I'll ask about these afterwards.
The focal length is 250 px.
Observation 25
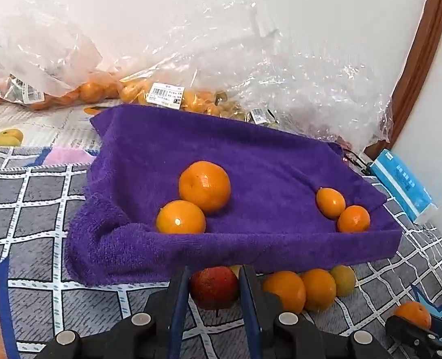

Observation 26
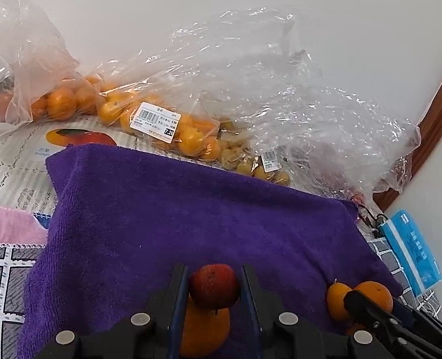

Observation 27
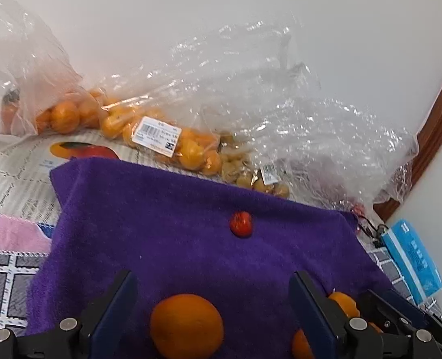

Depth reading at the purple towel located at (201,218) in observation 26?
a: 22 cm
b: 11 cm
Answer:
a
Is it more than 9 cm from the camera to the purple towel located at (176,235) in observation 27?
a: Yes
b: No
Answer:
a
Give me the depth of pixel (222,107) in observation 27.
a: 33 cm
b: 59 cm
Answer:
a
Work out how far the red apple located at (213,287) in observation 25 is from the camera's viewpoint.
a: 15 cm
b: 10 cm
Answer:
b
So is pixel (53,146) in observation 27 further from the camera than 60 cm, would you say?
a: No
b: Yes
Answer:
a
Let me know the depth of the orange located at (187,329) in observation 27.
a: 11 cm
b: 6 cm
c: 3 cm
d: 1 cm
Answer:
a
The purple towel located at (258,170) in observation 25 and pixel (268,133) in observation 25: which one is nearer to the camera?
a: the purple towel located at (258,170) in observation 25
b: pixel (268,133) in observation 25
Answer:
a
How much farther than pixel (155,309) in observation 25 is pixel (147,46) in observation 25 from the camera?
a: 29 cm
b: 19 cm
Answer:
a
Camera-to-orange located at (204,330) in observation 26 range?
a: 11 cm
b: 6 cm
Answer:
a
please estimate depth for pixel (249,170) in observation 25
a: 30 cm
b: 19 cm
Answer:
a
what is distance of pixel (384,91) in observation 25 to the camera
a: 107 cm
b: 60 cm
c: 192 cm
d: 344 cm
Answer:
b
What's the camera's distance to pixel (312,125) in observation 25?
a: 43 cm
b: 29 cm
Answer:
a
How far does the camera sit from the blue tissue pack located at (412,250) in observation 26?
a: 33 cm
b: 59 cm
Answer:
a
